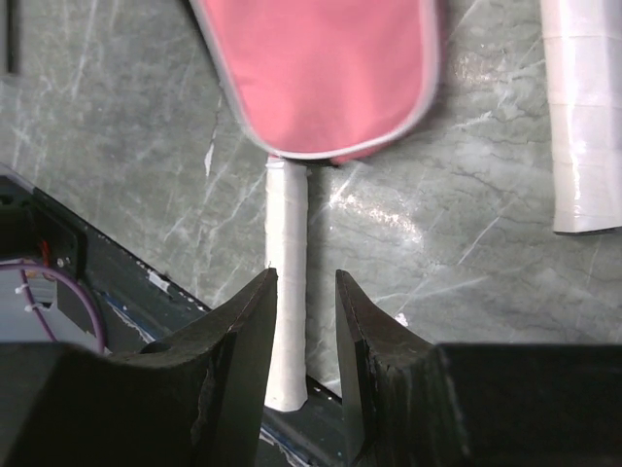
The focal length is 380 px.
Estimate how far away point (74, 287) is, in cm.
39.8
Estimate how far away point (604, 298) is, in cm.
16.8
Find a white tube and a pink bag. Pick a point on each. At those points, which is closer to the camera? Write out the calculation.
White tube: at (286, 182), depth: about 22.2 cm
Pink bag: at (327, 78), depth: about 19.3 cm
Compare the depths: 19.3 < 22.2
Closer to the camera: pink bag
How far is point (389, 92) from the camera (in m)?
0.186
